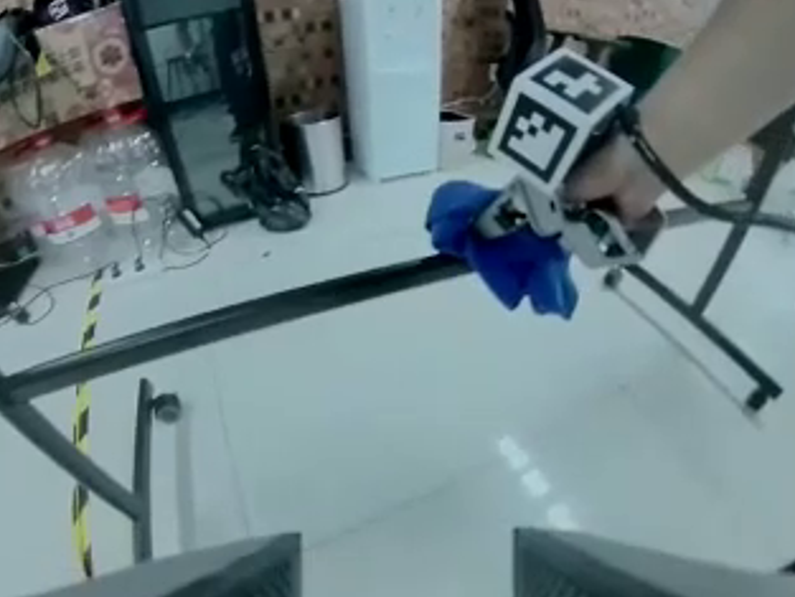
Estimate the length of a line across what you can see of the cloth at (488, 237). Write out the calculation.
Actual size ≈ 19.1 cm
Edges: (436, 194), (575, 308)
Apparent size = √((575 − 436)² + (308 − 194)²) = 180 px
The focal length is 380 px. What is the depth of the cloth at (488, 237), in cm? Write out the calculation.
Distance = focal length × actual size / apparent size = 380 × 19.1 / 180 = 40.3 cm
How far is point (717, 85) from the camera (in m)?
0.15
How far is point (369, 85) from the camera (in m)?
1.21
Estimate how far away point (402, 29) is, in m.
1.11
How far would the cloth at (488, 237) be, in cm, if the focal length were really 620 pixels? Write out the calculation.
Distance = focal length × actual size / apparent size = 620 × 19.1 / 180 = 65.8 cm
